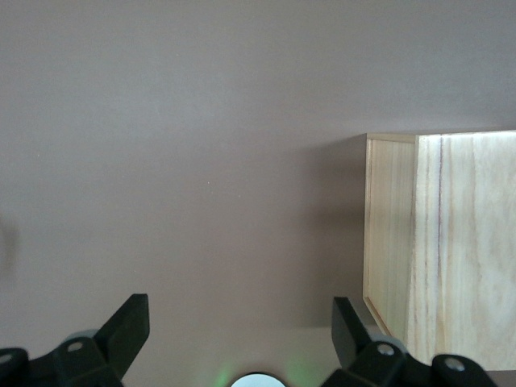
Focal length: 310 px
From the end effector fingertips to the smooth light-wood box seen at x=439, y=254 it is 353 millimeters.
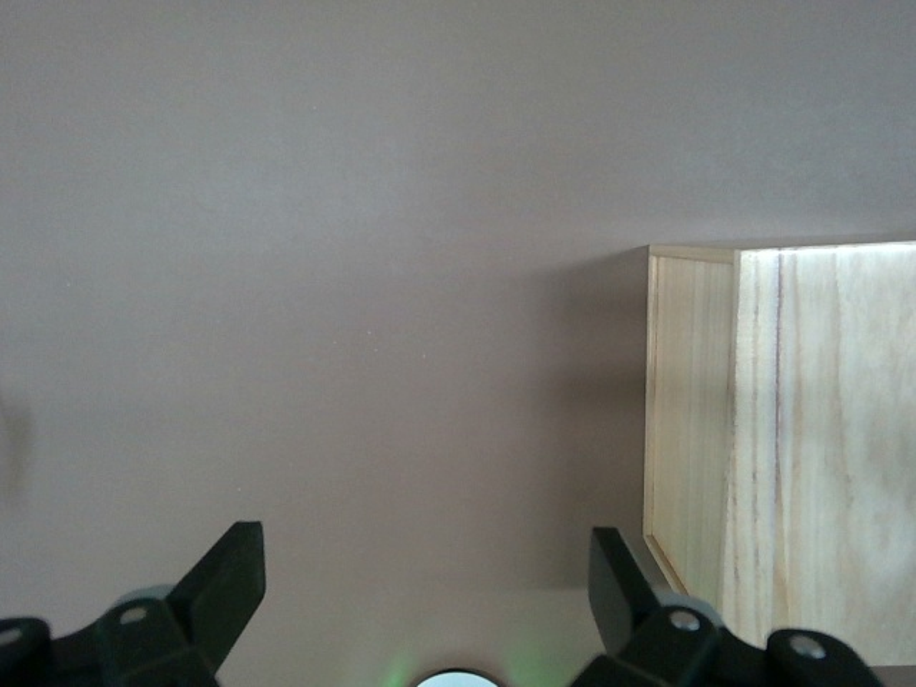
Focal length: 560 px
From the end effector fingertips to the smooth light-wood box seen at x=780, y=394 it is 345 millimeters.
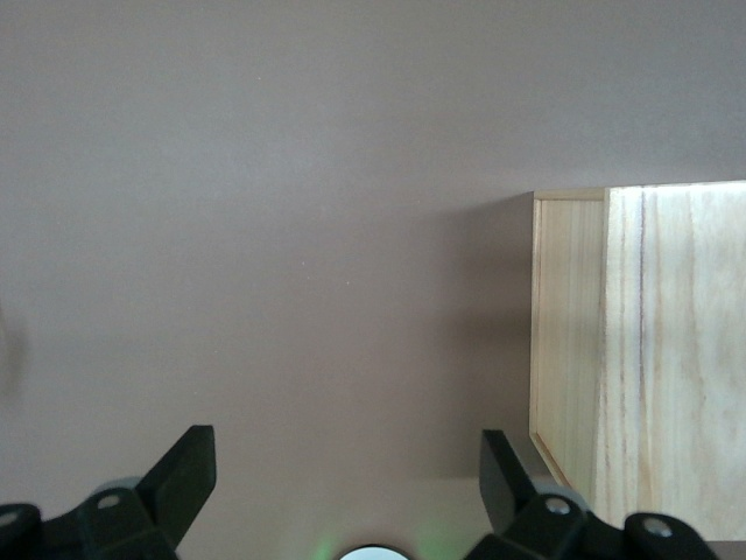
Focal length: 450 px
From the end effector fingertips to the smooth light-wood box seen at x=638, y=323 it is 337 millimeters.
